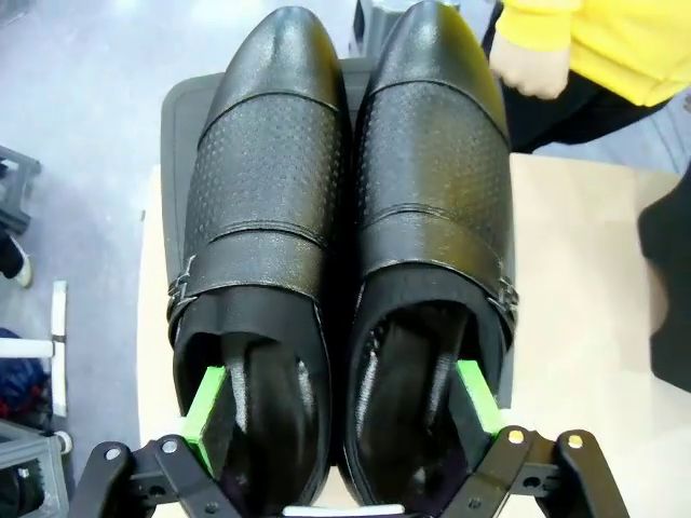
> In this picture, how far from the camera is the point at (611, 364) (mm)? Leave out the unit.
295
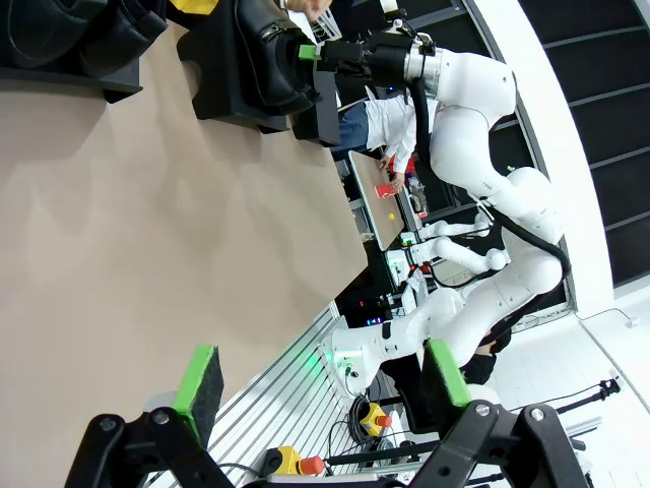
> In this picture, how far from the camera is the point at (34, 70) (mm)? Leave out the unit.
208
